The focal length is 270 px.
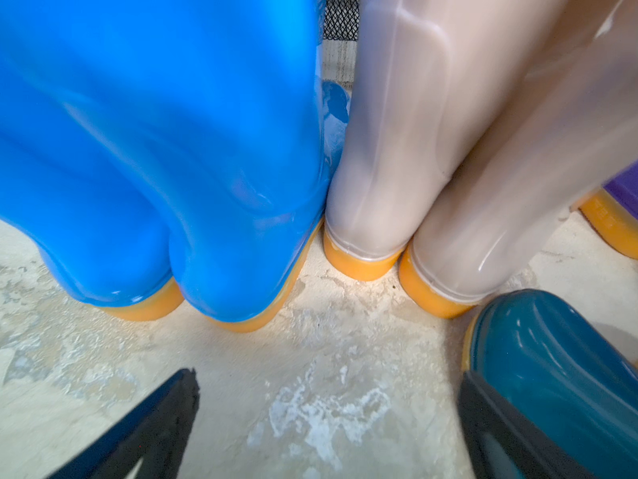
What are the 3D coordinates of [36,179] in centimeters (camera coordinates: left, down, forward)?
(8.9, -1.8, 8.8)

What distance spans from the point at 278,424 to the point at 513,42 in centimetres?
18.2

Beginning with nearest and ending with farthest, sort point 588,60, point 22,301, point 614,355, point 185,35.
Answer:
point 185,35, point 588,60, point 614,355, point 22,301

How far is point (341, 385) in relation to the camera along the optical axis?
0.513 feet

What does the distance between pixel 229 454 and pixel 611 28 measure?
209mm

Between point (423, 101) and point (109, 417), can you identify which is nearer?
point (423, 101)

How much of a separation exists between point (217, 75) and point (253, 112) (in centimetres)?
1.6

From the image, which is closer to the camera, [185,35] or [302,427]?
[185,35]

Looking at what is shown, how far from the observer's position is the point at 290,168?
10.7 centimetres

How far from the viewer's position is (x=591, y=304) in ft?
0.642

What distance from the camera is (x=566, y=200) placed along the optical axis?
10.2 cm

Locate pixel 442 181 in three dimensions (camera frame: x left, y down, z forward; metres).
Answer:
(-0.061, -0.027, 0.131)

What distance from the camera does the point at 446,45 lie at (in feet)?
0.245

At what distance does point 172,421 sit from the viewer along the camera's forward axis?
0.085 metres

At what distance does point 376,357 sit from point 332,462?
0.180 feet

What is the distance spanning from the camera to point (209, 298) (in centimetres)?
12.8

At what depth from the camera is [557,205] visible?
105 mm
